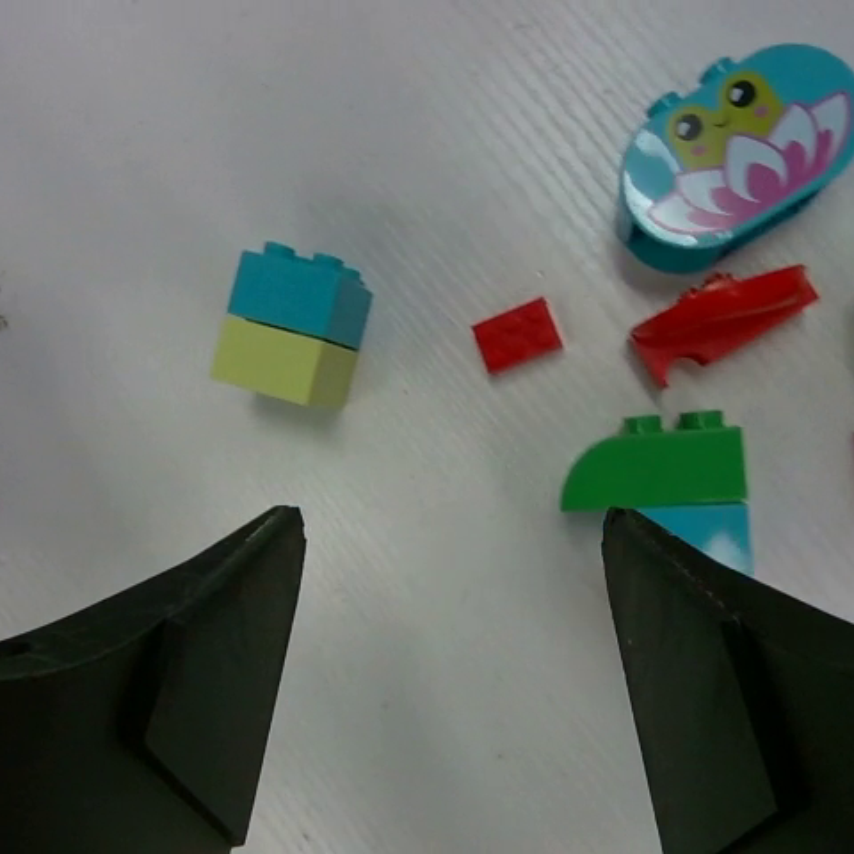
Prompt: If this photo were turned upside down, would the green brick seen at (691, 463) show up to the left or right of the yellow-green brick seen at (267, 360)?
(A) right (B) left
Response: B

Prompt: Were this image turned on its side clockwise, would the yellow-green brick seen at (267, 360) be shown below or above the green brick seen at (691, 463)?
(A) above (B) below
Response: A

